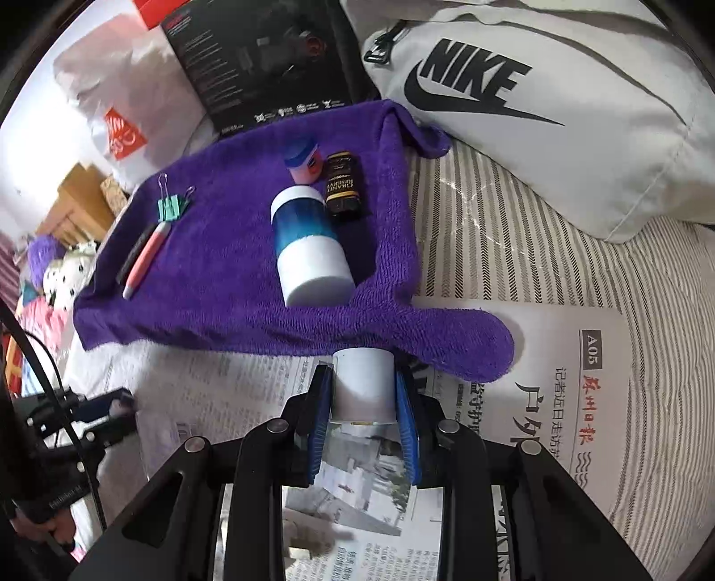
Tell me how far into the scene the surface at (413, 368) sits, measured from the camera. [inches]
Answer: about 5.1 in
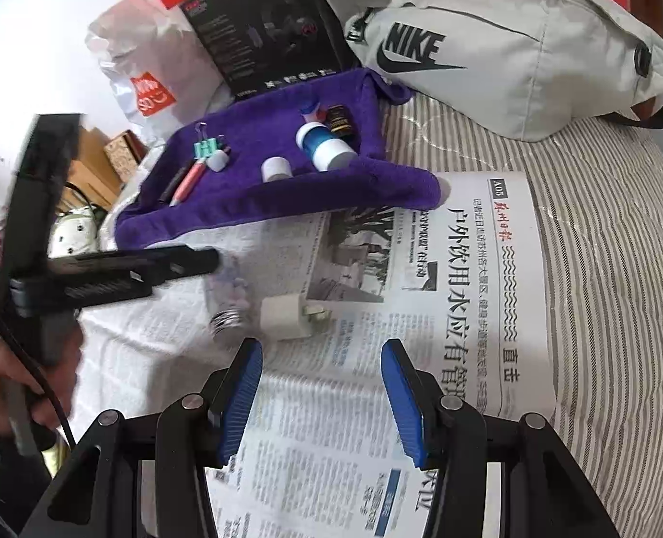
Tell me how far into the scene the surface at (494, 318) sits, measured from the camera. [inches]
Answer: about 6.6 in
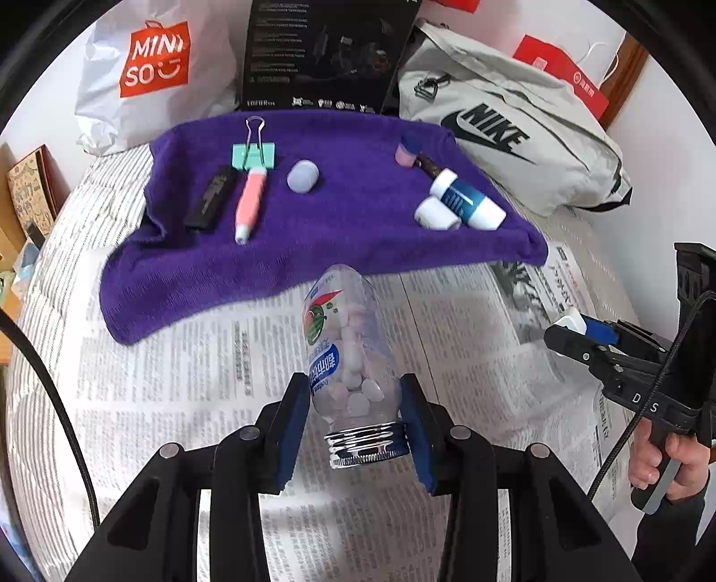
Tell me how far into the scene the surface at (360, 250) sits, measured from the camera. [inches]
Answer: about 6.9 in
